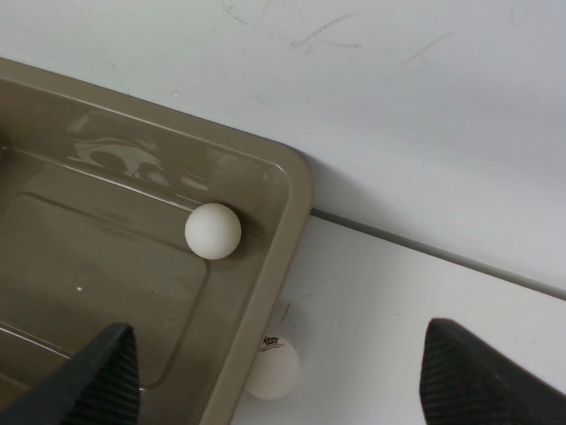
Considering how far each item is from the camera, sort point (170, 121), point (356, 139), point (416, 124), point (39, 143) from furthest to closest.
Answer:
point (39, 143), point (170, 121), point (356, 139), point (416, 124)

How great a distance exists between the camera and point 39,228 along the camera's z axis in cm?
41.1

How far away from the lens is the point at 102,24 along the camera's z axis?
0.275 meters

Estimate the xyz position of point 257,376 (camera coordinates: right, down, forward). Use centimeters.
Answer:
(-1.7, 10.9, 35.2)

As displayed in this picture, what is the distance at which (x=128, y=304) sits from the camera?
0.384 m

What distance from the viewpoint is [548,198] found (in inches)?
10.80

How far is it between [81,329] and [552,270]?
1.062 feet

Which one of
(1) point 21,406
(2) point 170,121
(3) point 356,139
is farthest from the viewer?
(2) point 170,121

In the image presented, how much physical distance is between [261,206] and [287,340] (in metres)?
0.094

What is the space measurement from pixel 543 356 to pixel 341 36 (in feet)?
0.846

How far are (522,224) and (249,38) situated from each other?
0.185m

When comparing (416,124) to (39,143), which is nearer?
(416,124)

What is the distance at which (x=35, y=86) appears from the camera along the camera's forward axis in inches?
13.55

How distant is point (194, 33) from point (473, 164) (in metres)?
0.149

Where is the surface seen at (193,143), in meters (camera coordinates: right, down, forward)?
(-0.055, -0.042, 0.328)

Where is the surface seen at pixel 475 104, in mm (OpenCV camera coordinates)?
(80, -45, 227)

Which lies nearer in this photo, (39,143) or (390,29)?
(390,29)

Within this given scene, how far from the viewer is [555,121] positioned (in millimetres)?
220

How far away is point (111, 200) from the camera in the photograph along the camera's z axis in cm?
41.5

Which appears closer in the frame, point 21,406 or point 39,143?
point 21,406

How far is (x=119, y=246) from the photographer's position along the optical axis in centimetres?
40.1

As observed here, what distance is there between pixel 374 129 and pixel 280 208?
0.079 m

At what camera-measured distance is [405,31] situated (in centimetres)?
20.3
